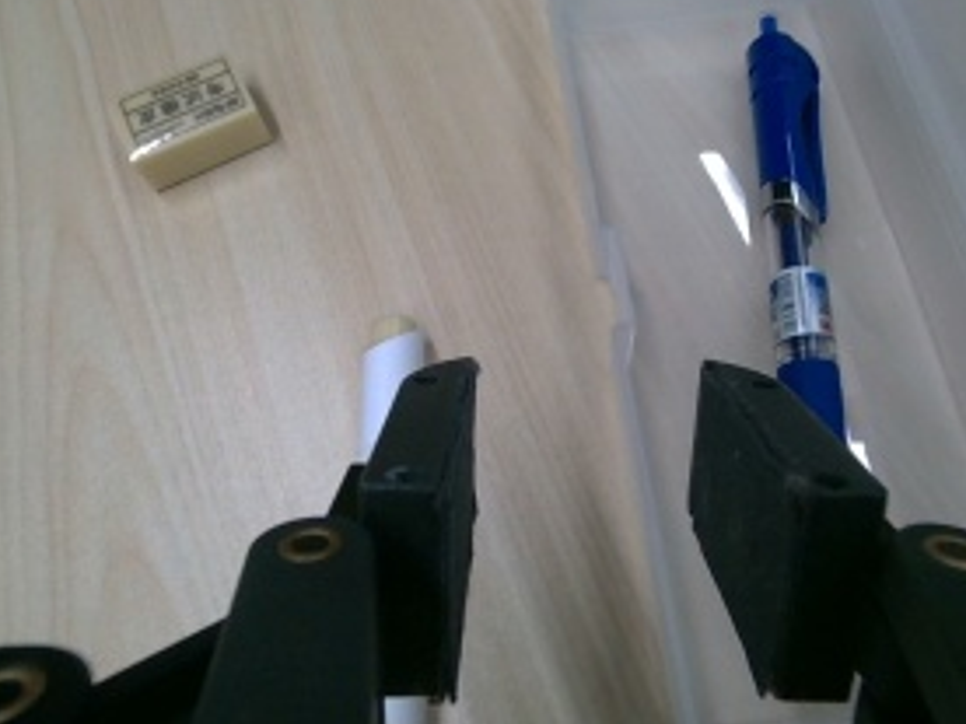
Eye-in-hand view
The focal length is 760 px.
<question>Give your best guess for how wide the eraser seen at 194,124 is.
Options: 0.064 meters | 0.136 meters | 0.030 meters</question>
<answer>0.030 meters</answer>
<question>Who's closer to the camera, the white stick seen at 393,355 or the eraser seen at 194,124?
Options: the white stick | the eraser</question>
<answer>the white stick</answer>
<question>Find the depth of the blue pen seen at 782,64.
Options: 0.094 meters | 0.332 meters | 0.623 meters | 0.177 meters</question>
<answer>0.177 meters</answer>
